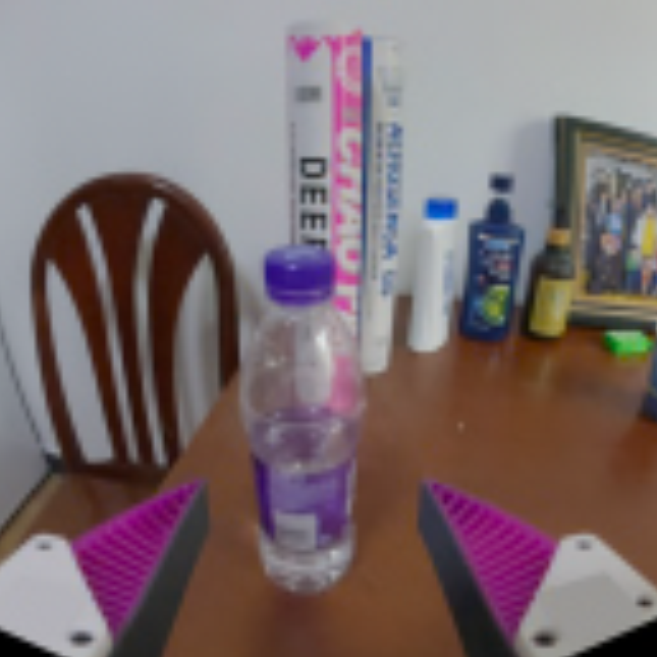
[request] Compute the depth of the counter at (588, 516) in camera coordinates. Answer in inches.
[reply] 12.5 in.
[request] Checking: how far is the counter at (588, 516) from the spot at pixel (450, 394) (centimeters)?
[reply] 22.5 cm.
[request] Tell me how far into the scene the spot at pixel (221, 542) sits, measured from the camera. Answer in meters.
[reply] 0.313 m.
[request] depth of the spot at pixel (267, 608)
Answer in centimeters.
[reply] 26.1 cm.
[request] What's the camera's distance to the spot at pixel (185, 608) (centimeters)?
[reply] 25.4 cm.
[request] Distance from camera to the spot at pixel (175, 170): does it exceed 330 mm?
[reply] Yes.
